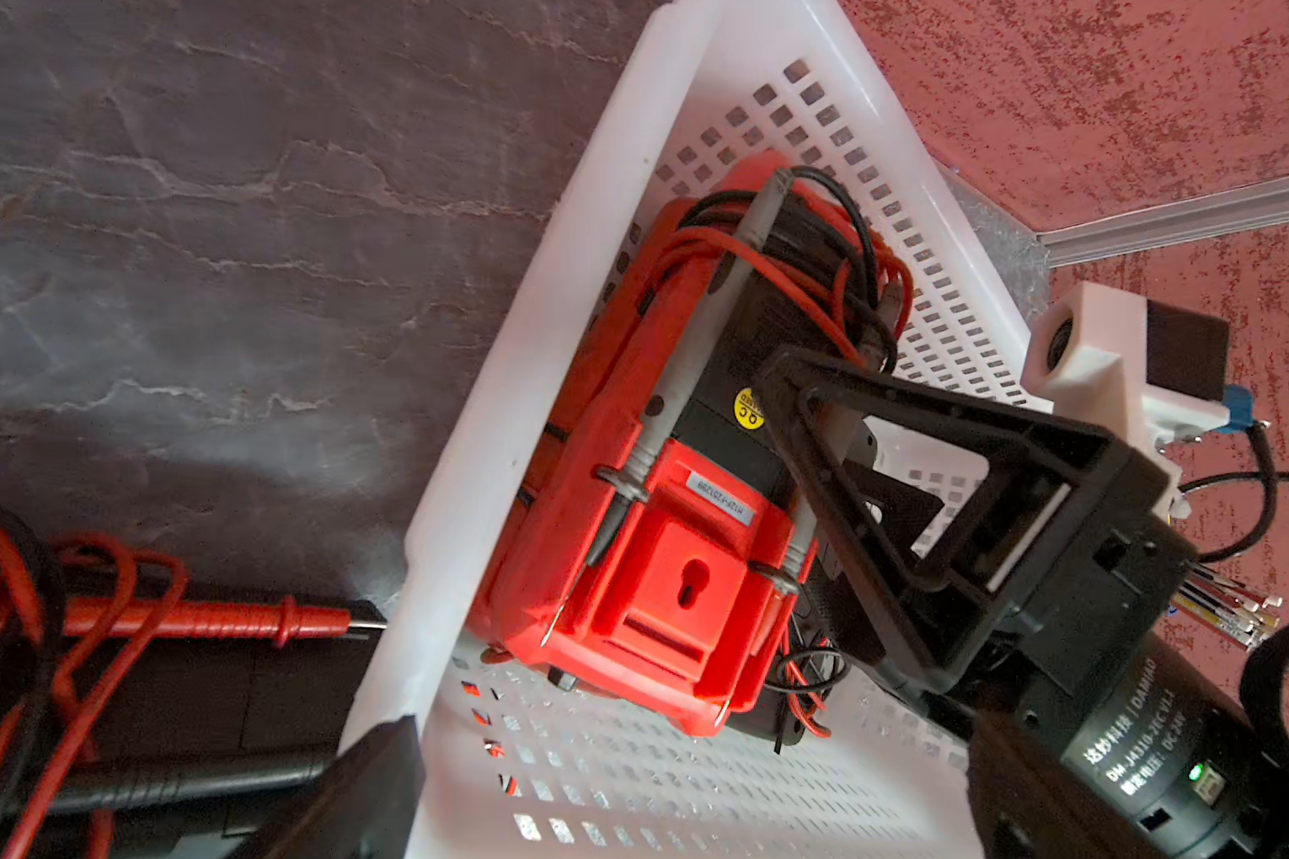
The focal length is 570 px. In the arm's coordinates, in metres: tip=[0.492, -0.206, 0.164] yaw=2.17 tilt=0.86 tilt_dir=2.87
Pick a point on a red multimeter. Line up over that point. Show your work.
Red multimeter: at (676, 571)
Where the gripper would land: (514, 641)
Gap right in the image: about 0.038 m
Gap up in the image: about 0.014 m
Image right, in the arm's axes = (cos(yaw), sin(yaw)) = (cos(2.17), sin(2.17)) = (-0.564, 0.826)
Image up, in the arm's axes = (-sin(yaw), cos(yaw)) = (-0.826, -0.564)
Move = gap right * image right + gap up * image up = 0.038 * (-0.564, 0.826) + 0.014 * (-0.826, -0.564) = (-0.033, 0.023) m
New position = tip + move = (0.492, -0.206) + (-0.033, 0.023) = (0.459, -0.183) m
Distance to move = sqrt((-0.033)^2 + 0.023^2) = 0.040 m
Lined up already (within 0.02 m)? 0.040 >= 0.02, so no
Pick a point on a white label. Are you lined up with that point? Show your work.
White label: at (719, 500)
Where the gripper would land: (514, 641)
Gap right in the image: about 0.056 m
Gap up in the image: about 0.032 m
Image right, in the arm's axes = (cos(yaw), sin(yaw)) = (cos(2.17), sin(2.17)) = (-0.564, 0.826)
Image up, in the arm's axes = (-sin(yaw), cos(yaw)) = (-0.826, -0.564)
Move = gap right * image right + gap up * image up = 0.056 * (-0.564, 0.826) + 0.032 * (-0.826, -0.564) = (-0.058, 0.028) m
New position = tip + move = (0.492, -0.206) + (-0.058, 0.028) = (0.434, -0.178) m
Distance to move = sqrt((-0.058)^2 + 0.028^2) = 0.064 m
Lined up (within 0.02 m)? 0.064 >= 0.02, so no
